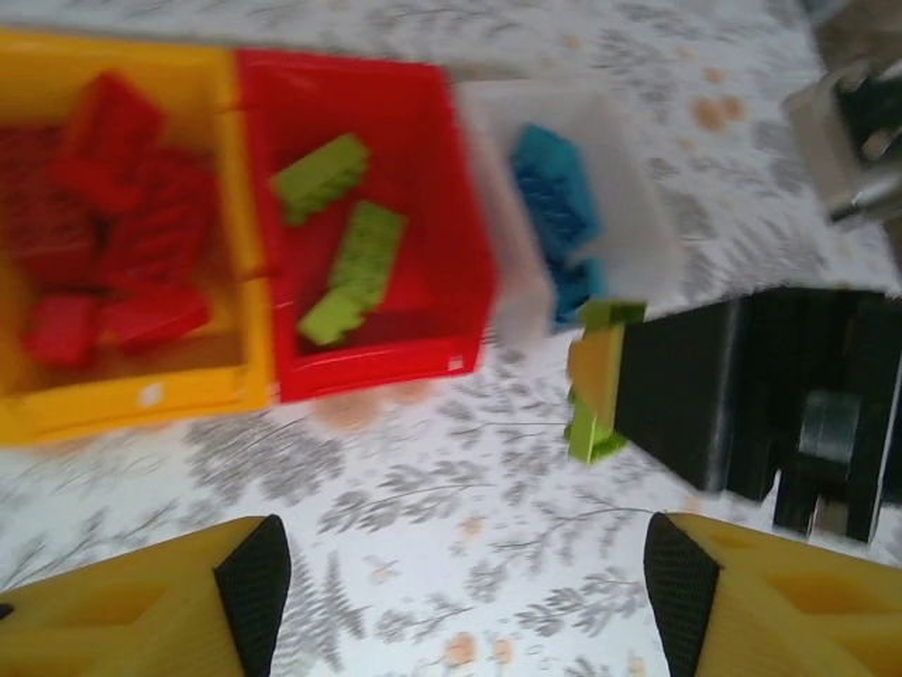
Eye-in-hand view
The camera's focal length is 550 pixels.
(1) With pixel x growing to the right, is the x of the red lego at 61,339 minus the x of the green lego at 320,177 negative or positive?
Solution: Negative.
(2) If a line-scan sensor read this frame column by column starting from the left edge, which would it capture first, the green lego at 320,177 or the red lego at 61,339?
Solution: The red lego.
(3) Suppose someone pokes the yellow-orange bin at 214,373 so it slides right in the picture; does it go away from the centre or toward the centre of the frame?
Solution: Toward the centre.
